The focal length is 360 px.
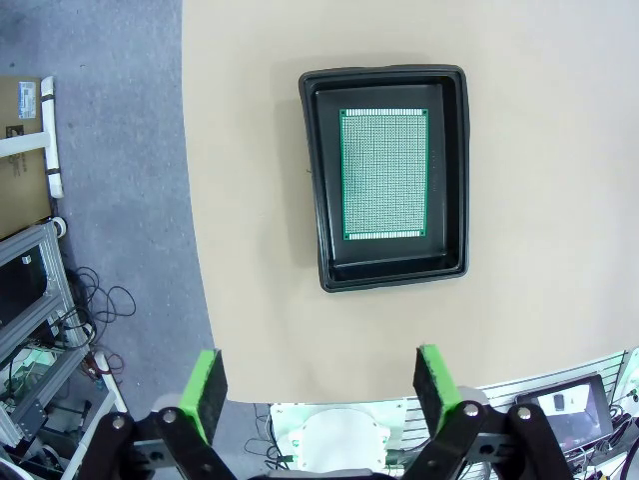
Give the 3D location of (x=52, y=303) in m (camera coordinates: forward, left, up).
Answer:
(1.085, 1.014, -0.224)

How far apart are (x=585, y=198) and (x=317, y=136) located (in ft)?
1.01

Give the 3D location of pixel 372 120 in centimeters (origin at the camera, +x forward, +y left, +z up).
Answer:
(29.9, -4.6, 10.8)

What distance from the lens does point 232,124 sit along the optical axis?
30.1 centimetres

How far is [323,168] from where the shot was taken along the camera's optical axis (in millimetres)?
306

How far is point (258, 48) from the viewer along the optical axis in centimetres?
27.8

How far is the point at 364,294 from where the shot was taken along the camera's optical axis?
0.36m

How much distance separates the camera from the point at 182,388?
1.49 metres

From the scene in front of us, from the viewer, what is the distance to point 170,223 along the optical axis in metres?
1.22

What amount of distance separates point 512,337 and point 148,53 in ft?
4.17

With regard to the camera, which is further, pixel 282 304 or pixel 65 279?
pixel 65 279

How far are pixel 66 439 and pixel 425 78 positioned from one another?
2130 millimetres

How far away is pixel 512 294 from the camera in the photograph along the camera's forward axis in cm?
36.4

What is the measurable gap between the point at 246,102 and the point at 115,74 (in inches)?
42.48

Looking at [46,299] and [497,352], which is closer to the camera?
[497,352]

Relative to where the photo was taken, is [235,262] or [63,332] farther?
[63,332]

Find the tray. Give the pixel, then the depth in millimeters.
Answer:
(384, 255), 342 millimeters

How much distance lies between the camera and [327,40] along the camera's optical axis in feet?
0.91
